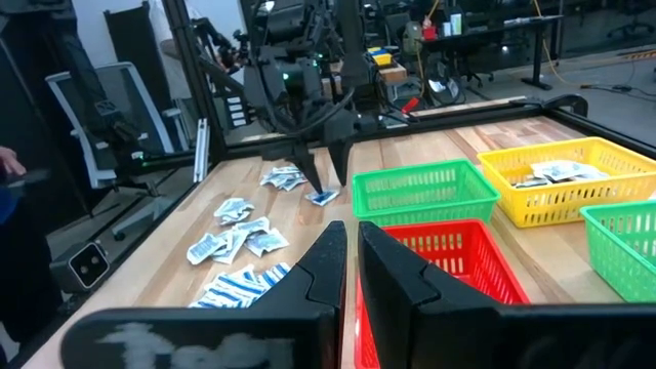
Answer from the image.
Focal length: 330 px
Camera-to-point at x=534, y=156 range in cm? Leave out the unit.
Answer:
42.8
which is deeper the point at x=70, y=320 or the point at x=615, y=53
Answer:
point at x=615, y=53
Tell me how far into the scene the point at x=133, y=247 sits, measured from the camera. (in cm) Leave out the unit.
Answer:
47.7
